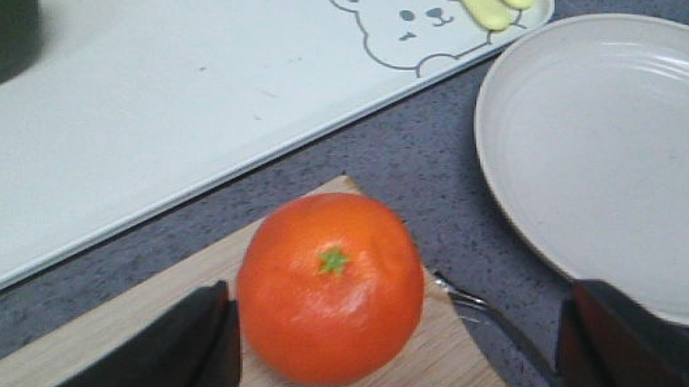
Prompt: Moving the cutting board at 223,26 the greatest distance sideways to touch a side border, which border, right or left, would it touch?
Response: right

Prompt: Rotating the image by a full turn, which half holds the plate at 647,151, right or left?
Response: right

